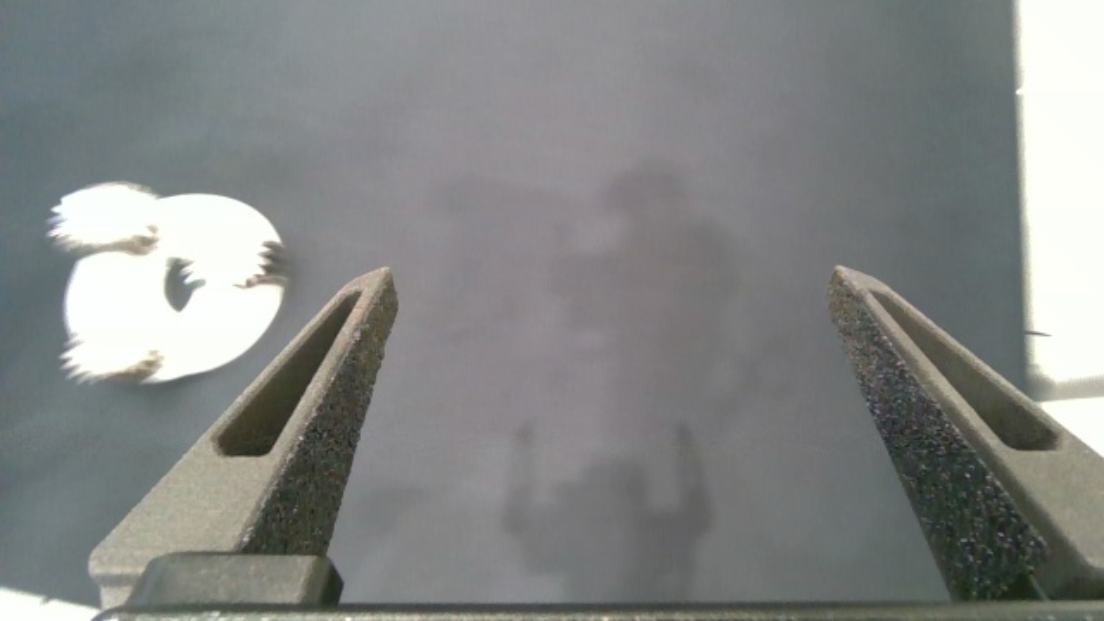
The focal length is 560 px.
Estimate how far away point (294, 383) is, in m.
0.092
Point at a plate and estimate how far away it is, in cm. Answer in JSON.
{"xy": [218, 328], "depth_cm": 40.2}
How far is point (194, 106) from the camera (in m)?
0.451
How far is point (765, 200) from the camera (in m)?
0.410
